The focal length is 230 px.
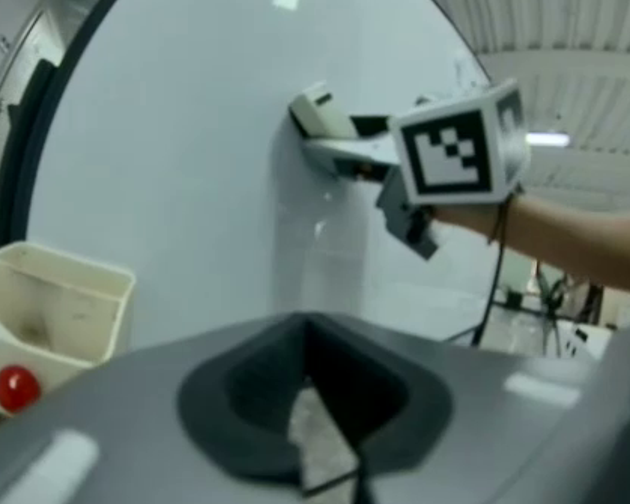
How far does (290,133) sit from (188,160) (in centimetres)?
11.9

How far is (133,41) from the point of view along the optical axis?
122mm

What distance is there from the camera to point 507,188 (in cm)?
11.0

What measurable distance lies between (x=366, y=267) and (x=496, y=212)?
205 millimetres

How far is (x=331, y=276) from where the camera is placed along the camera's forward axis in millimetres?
314

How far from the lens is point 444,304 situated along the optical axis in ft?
1.76

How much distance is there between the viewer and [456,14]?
3.277 feet

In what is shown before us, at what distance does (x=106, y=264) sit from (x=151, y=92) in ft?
0.56

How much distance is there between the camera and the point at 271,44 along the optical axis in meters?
0.19

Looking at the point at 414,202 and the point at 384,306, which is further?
the point at 384,306

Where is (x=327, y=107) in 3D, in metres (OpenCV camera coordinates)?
(0.014, -0.154, 0.211)

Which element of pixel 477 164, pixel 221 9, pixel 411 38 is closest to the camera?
pixel 477 164

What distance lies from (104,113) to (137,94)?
1.46 inches

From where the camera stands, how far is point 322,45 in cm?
22.6

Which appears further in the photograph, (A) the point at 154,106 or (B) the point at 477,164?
(A) the point at 154,106

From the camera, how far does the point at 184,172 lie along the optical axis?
191 mm

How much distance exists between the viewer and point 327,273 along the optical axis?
0.31 m

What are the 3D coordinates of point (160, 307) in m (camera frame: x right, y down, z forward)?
(-0.157, 0.063, 0.209)

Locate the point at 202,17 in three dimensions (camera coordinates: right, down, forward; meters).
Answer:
(-0.124, -0.247, 0.146)

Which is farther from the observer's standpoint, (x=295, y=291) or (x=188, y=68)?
(x=295, y=291)

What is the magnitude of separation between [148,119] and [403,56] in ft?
1.42

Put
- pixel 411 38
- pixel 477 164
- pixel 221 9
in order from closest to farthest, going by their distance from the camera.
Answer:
1. pixel 477 164
2. pixel 221 9
3. pixel 411 38

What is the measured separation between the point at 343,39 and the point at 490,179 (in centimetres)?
30.2
